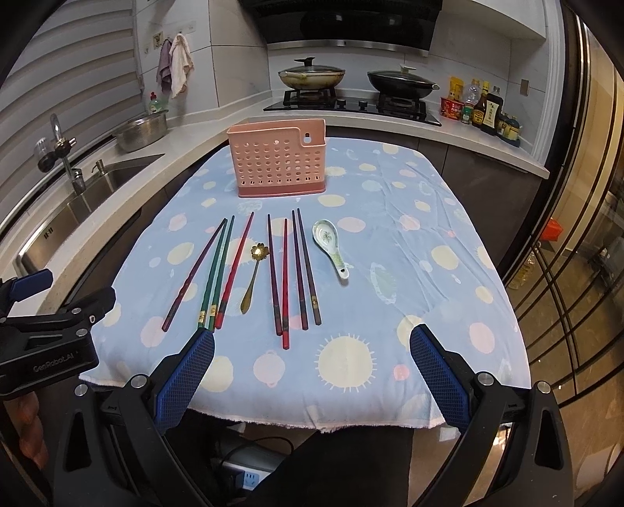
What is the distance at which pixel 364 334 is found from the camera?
0.28 m

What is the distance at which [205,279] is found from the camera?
13.23 inches

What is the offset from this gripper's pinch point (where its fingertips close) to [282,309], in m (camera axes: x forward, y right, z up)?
(0.172, -0.041, -0.023)

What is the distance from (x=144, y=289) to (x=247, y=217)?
0.755 ft

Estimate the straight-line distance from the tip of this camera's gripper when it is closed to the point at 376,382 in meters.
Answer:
0.15

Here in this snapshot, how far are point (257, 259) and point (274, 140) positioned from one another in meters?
0.22

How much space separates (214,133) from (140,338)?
27.71 inches

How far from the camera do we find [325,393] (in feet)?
0.75

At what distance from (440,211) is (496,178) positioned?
63.3 cm

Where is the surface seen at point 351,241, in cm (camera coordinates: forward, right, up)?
(38.7, 6.2, 3.3)

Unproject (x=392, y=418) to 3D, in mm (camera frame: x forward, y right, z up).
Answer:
(215, 86, -171)

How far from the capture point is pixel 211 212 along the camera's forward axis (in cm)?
44.9

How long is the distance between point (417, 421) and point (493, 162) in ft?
3.21

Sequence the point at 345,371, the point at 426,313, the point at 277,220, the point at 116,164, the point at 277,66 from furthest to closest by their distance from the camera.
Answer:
the point at 277,66
the point at 116,164
the point at 277,220
the point at 426,313
the point at 345,371

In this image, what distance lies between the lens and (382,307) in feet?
0.98

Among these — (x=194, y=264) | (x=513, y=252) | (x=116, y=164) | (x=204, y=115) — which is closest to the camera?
(x=194, y=264)

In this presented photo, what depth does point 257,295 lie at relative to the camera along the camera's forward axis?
317mm

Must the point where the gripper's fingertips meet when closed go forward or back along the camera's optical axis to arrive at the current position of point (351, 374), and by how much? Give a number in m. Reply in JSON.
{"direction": "forward", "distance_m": 0.111}

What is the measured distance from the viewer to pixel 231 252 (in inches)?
14.68

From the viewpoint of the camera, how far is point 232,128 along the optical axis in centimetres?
41.1

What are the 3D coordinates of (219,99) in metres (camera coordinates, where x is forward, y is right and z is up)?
(0.808, -0.405, 0.697)

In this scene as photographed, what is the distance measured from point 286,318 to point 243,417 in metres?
0.13

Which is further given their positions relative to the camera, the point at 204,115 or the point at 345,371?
the point at 204,115

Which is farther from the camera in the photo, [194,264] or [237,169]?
[237,169]

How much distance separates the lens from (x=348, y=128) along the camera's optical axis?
0.80 metres

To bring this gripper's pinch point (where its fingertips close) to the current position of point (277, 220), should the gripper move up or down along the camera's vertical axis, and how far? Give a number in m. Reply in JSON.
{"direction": "up", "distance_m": 0.111}

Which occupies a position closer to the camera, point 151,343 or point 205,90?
point 151,343
